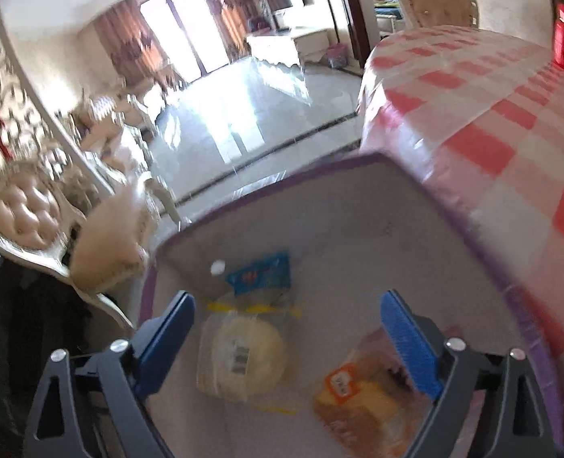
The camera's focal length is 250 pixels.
From the camera, how far is the purple-edged box at (272, 186), in centimeters?
roughly 21.9 centimetres
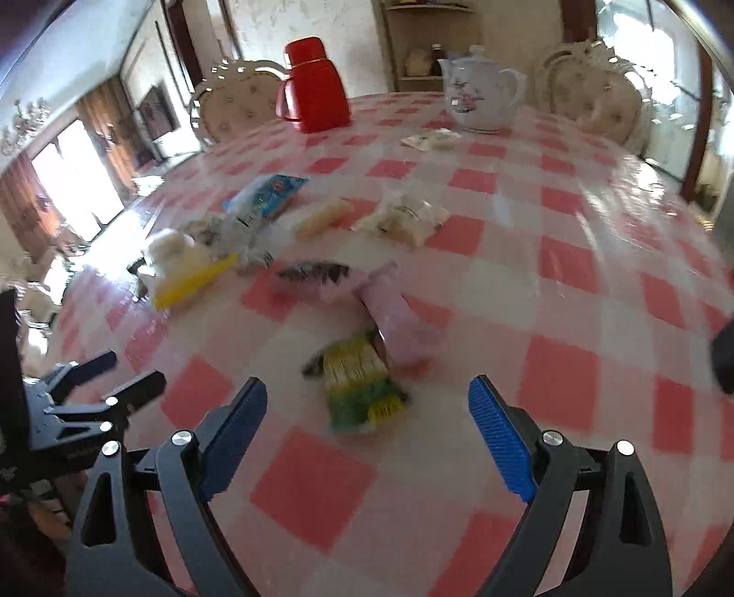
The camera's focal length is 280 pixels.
From the camera, how far is the pink pack at (399, 317), in centimeters?
roughly 16.0 centimetres
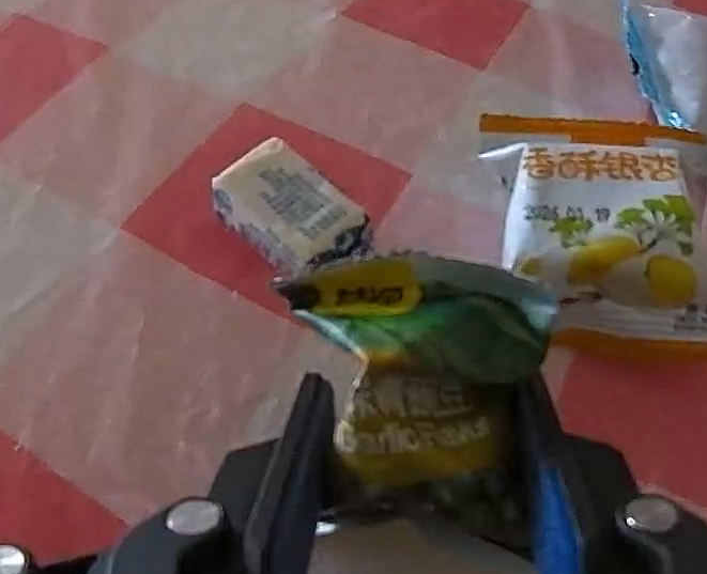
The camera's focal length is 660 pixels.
From the camera, how far is pixel (196, 512), in centimeters?
roughly 7.8 centimetres
